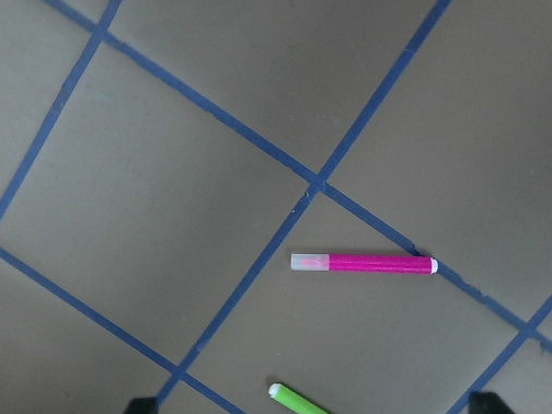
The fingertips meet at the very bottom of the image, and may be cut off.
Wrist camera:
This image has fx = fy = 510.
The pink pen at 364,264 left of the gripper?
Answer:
No.
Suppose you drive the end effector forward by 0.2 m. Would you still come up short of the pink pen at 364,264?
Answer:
Yes.
